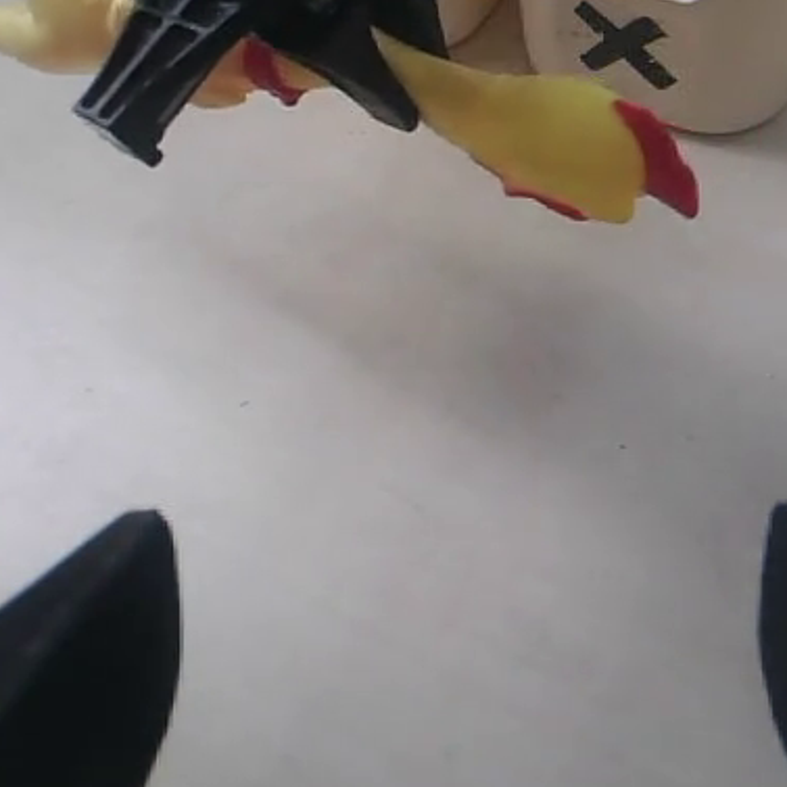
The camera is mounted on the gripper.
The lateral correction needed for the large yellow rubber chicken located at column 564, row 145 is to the right.
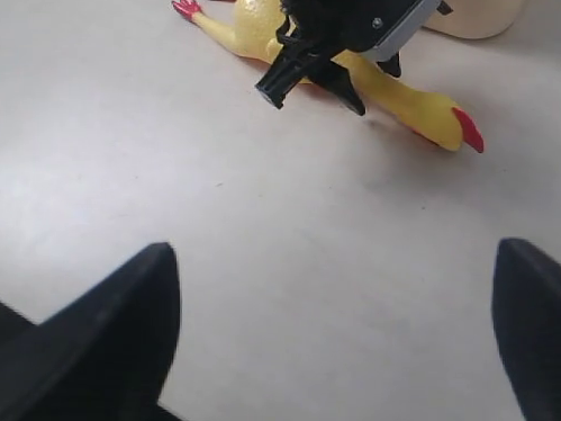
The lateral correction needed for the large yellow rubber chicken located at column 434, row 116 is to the right.
